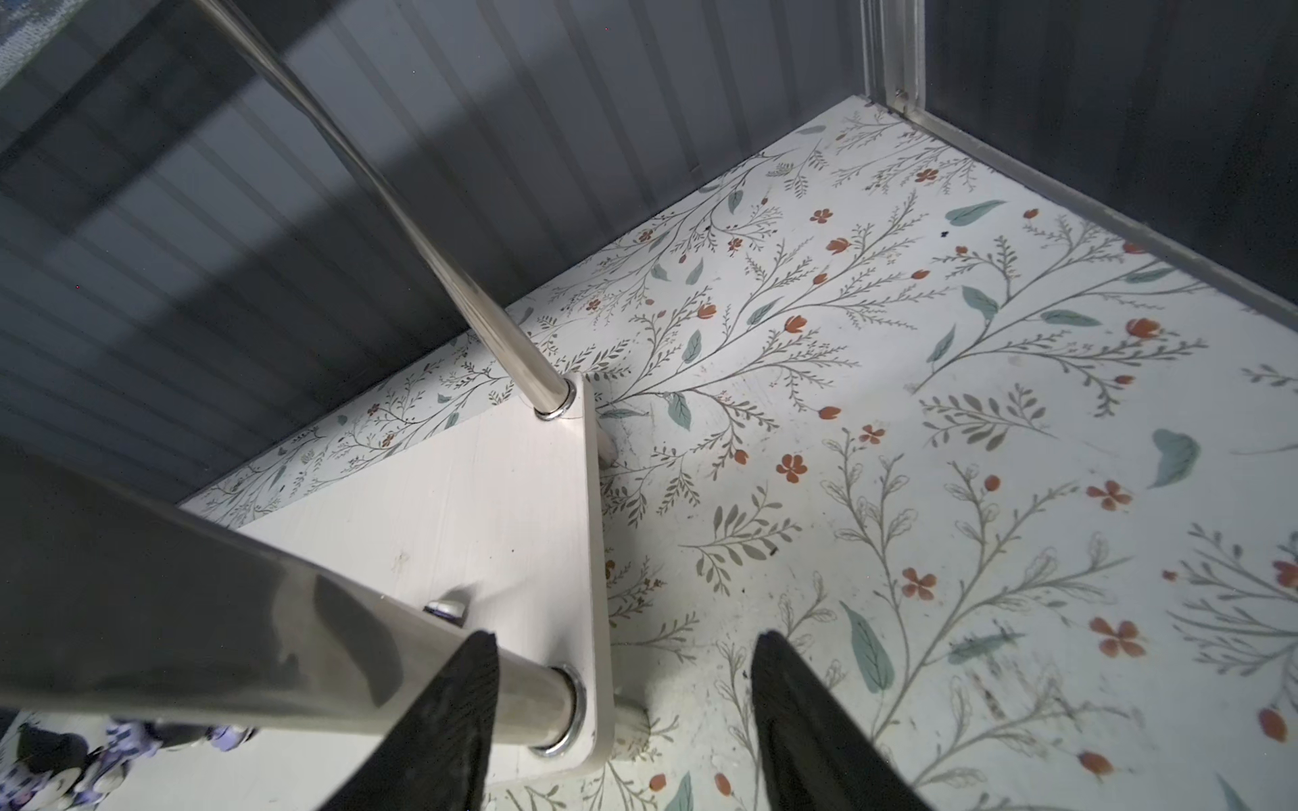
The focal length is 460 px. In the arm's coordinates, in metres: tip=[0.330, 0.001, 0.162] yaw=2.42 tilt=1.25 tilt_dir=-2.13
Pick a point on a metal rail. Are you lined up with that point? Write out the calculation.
Metal rail: at (538, 381)
Going straight down, the gripper lands at: (776, 750)
Error right in the picture ≈ -0.081 m
Error up in the picture ≈ 0.160 m
Picture right, in the arm's axes = (cos(yaw), sin(yaw)) = (cos(2.42), sin(2.42)) = (-0.751, 0.661)
Picture up, in the arm's axes = (-sin(yaw), cos(yaw)) = (-0.661, -0.751)
Move = error right × picture right + error up × picture up = -0.081 × (-0.751, 0.661) + 0.160 × (-0.661, -0.751) = (-0.045, -0.174) m
New position = tip + move = (0.330, 0.001) + (-0.045, -0.174) = (0.285, -0.173) m
Length of the move = √((-0.045)² + (-0.174)²) = 0.180 m
Lined up (within 0.02 m)? 0.180 ≥ 0.02, so no
